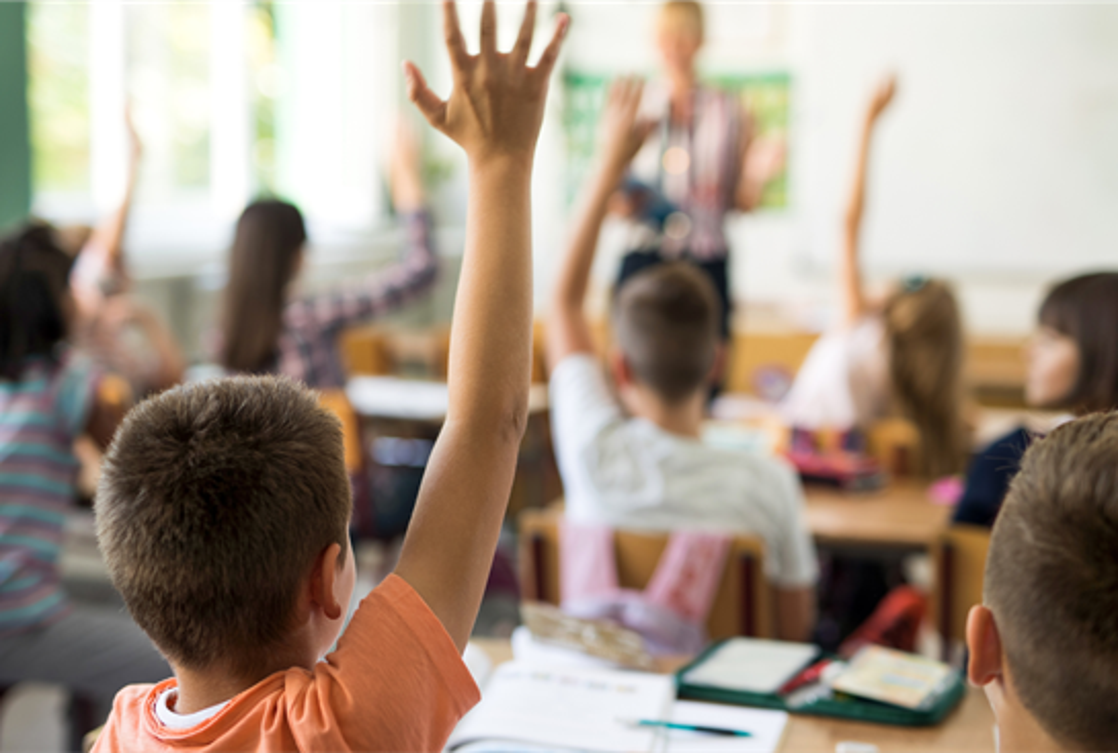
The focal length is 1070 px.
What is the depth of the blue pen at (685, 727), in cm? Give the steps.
Edges: (635, 721), (751, 735)
True size across the view: about 12.8 cm
Apparent size = sqrt((751 - 635)^2 + (735 - 721)^2) = 117 px
Depth = focal length * true size / apparent size = 1070 * 12.8 / 117 = 117.1 cm
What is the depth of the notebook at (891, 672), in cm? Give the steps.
Edges: (845, 664), (939, 688)
True size across the view: about 11.4 cm
Apparent size = sqrt((939 - 845)^2 + (688 - 664)^2) = 97 px
Depth = focal length * true size / apparent size = 1070 * 11.4 / 97 = 125.8 cm
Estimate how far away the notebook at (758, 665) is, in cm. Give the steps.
Edges: (682, 678), (817, 648)
True size across the view: about 17.5 cm
Apparent size = sqrt((817 - 682)^2 + (678 - 648)^2) = 138 px
Depth = focal length * true size / apparent size = 1070 * 17.5 / 138 = 135.7 cm
